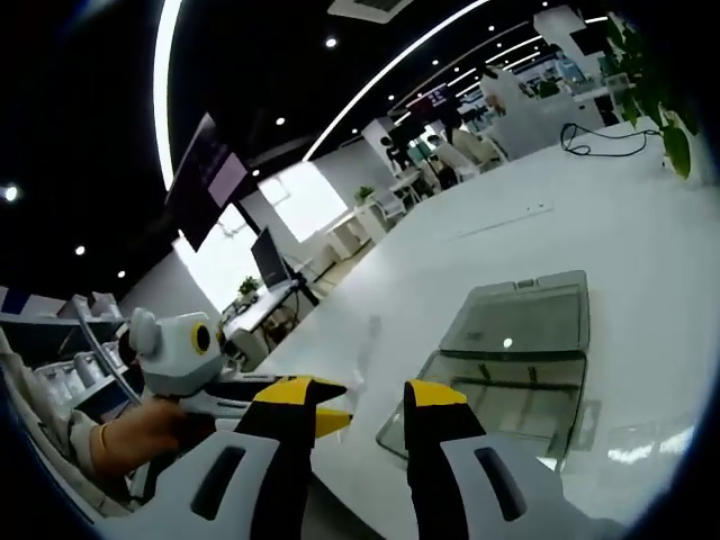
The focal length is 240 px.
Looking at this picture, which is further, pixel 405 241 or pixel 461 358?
pixel 405 241

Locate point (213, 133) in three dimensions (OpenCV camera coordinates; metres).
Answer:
(-0.562, -0.541, 0.659)

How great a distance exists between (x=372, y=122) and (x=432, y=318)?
236.81 inches

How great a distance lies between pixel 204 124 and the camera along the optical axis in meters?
0.65

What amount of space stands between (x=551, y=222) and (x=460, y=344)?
0.31 metres

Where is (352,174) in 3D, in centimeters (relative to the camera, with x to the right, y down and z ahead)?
(-20.1, -256.2, 570.6)

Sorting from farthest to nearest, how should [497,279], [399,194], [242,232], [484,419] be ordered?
[242,232] → [399,194] → [497,279] → [484,419]

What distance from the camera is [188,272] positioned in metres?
3.81

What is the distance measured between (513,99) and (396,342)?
2.29 meters

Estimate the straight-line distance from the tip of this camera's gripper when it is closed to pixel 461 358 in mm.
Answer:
139

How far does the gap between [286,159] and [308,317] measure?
5.29 metres

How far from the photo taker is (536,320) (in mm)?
194

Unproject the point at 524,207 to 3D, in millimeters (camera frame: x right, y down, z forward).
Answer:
(380, -157, 440)

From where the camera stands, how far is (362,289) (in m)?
0.69

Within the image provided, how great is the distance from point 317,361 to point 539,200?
0.62 metres

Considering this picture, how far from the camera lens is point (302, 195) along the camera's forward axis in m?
5.17

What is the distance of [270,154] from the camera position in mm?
4313

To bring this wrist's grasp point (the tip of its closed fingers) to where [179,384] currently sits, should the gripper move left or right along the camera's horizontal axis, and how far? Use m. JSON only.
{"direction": "left", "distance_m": 0.144}

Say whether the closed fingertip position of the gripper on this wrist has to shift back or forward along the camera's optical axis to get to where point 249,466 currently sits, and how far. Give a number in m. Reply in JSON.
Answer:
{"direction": "back", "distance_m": 0.081}

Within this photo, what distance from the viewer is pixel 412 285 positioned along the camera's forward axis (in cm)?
51.5

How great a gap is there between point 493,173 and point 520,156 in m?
0.19

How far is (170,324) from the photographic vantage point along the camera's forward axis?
142 millimetres

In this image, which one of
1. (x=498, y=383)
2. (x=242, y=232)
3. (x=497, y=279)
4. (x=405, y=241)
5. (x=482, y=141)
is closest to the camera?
(x=498, y=383)

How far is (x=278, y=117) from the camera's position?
3.36 meters

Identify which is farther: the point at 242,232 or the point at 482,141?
the point at 242,232

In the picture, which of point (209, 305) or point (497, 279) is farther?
point (209, 305)

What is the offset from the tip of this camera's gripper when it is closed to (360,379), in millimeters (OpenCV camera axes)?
(-4, 103, 225)
